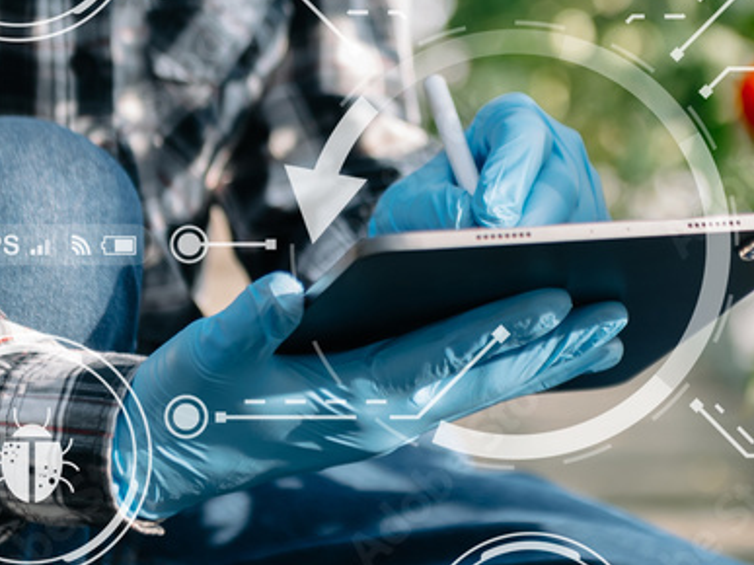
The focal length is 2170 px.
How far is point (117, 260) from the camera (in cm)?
95.9
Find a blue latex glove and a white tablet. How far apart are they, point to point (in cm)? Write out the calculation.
Blue latex glove: at (341, 386), depth: about 86.0 cm
White tablet: at (567, 262), depth: about 82.0 cm
Difference across the image: about 10.3 cm
Depth difference = 86.0 - 82.0 = 4.0 cm
Straight-line distance = sqrt(difference across the image^2 + depth difference^2) = sqrt(10.3^2 + 4.0^2) = 11.0 cm
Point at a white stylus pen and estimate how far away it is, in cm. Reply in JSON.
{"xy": [451, 133], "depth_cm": 94.6}
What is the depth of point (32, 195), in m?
0.930
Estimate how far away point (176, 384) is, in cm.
86.2
